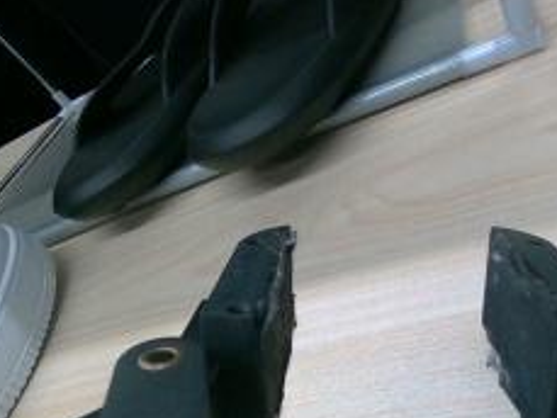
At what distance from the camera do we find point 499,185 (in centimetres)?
17.2

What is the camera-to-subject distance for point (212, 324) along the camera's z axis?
0.074 metres

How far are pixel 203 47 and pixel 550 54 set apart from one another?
22.1 cm

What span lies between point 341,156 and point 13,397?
0.188 m

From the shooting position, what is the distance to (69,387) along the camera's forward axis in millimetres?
241

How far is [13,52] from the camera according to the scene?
1.969 feet

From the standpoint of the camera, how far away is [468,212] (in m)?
0.172

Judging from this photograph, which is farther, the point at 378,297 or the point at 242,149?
the point at 242,149

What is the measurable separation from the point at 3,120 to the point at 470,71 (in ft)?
5.606

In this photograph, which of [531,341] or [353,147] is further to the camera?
[353,147]

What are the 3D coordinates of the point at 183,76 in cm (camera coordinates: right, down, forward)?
(-5.6, -8.0, 33.6)

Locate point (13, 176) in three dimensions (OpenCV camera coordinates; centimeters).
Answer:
(-25.4, -3.1, 54.8)

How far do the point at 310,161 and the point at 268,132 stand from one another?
3.3 centimetres

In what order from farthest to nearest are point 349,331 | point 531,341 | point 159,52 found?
point 159,52, point 349,331, point 531,341

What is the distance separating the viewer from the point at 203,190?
0.299m

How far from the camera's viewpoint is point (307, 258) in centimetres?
20.5

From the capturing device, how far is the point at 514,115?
0.631ft
